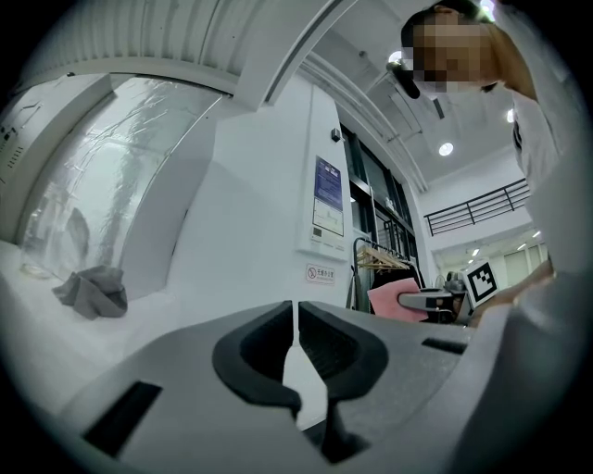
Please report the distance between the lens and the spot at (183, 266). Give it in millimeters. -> Roughly 475 mm.
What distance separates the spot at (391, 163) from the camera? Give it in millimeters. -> Roughly 3796 mm.
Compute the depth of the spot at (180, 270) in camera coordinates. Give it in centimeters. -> Roughly 46.2 cm.
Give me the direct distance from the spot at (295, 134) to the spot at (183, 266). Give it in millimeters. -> Roughly 1315 mm.
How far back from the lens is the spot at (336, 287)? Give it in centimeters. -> Roughly 91.1 cm.
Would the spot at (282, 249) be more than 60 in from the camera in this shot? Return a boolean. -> False
